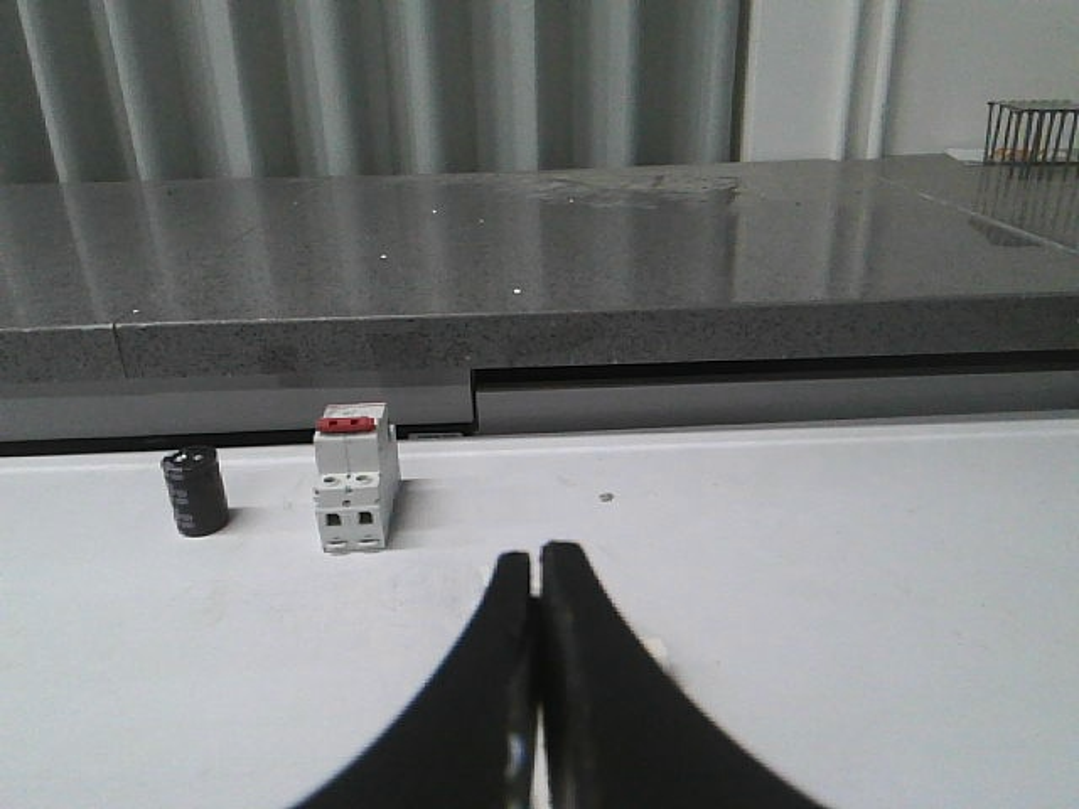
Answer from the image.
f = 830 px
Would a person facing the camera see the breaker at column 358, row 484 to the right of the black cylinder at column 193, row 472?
no
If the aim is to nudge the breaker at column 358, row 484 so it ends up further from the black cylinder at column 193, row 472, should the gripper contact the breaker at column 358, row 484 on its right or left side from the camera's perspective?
left
